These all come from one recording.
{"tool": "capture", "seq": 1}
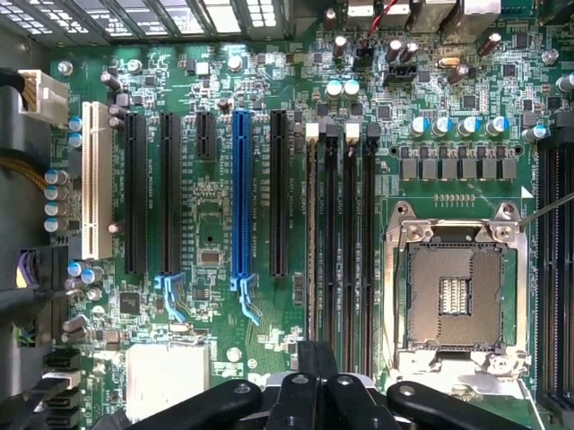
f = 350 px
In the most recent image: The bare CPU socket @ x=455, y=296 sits 192 mm from the camera.
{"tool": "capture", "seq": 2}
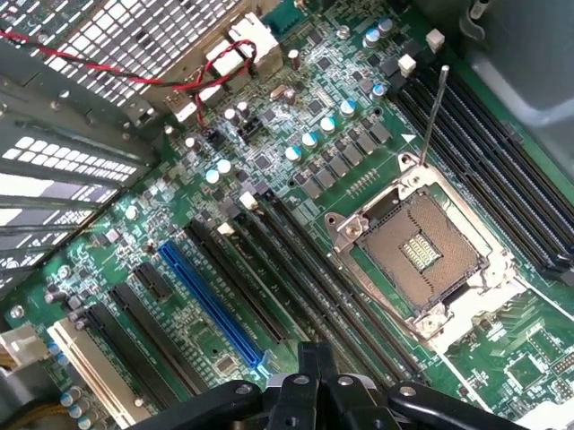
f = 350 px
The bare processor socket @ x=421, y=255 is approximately 79 mm in width.
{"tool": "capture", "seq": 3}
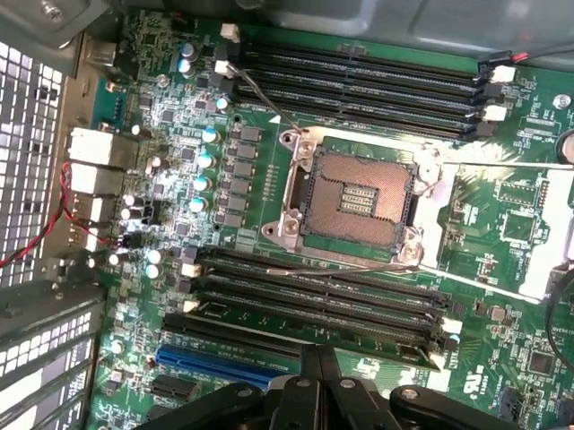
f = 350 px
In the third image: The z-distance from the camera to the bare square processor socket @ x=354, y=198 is 208 mm.
